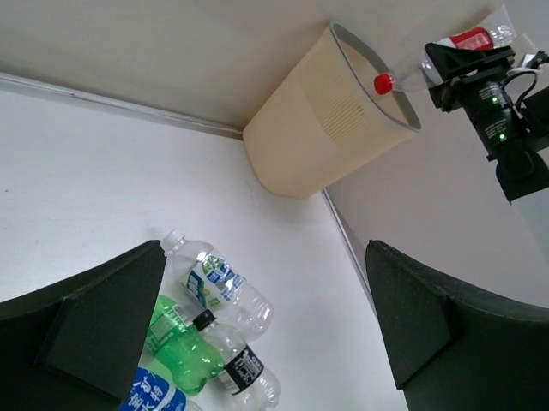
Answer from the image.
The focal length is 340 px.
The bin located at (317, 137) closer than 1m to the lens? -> Yes
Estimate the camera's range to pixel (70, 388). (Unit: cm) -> 8.4cm
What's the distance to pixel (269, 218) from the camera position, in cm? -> 70.5cm
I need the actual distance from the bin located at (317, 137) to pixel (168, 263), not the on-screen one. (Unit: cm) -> 34.8cm
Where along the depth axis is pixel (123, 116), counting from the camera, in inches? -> 22.7in
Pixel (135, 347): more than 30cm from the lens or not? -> No
